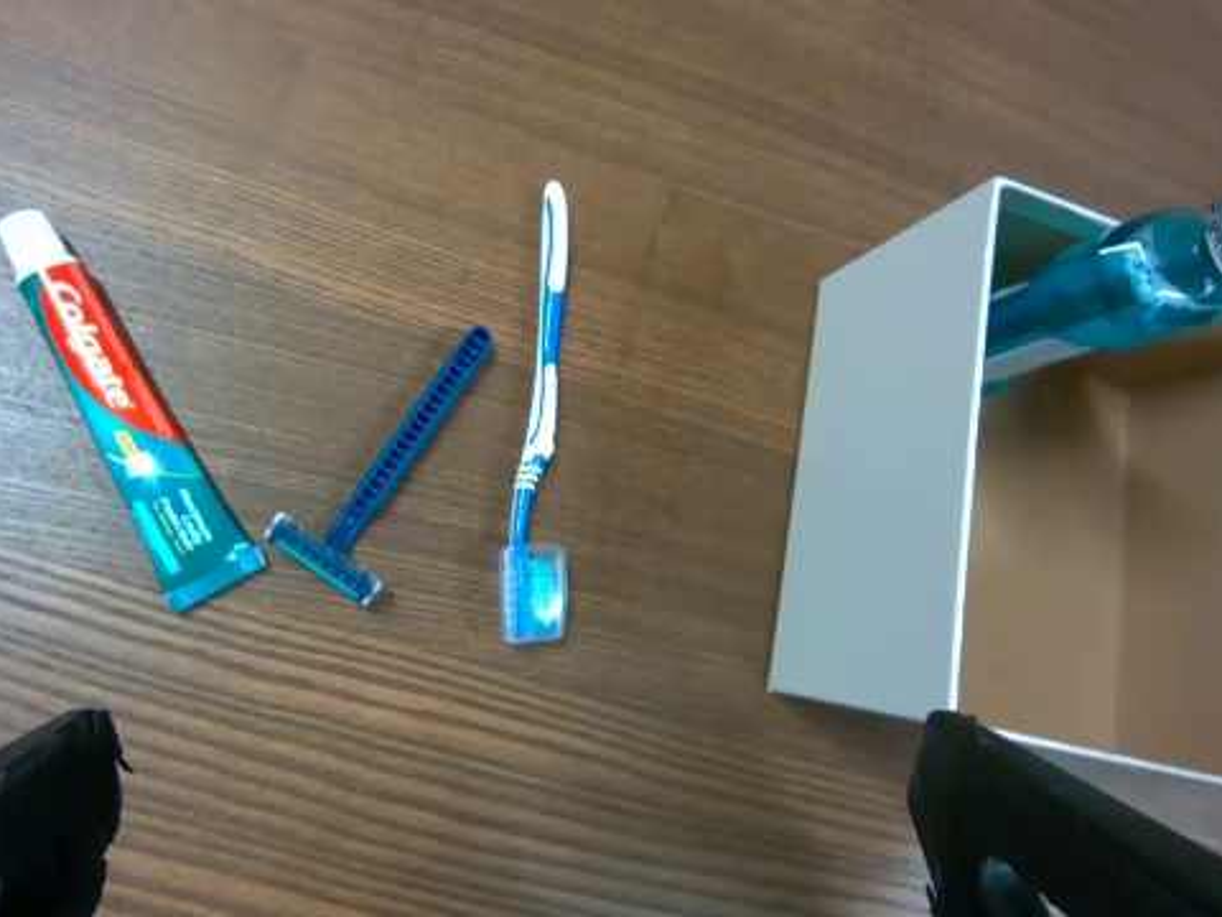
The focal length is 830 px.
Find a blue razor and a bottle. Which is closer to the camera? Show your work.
Blue razor: at (324, 556), depth ~ 29.4 cm
Bottle: at (1144, 284), depth ~ 24.7 cm
Depths: 24.7 < 29.4
Answer: bottle
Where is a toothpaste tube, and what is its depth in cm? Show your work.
Pixel: (199, 546)
Endpoints: (31, 210), (220, 589)
Span in pixels = sqrt((220 - 31)**2 + (589 - 210)**2) = 424 px
Real span ~ 14.5 cm
Depth = focal length * real span / span in pixels = 830 * 14.5 / 424 = 28.4 cm
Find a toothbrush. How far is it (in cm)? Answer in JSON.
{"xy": [533, 561], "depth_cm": 31.5}
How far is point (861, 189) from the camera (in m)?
0.39
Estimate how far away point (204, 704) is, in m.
0.28
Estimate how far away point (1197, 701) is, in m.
0.35
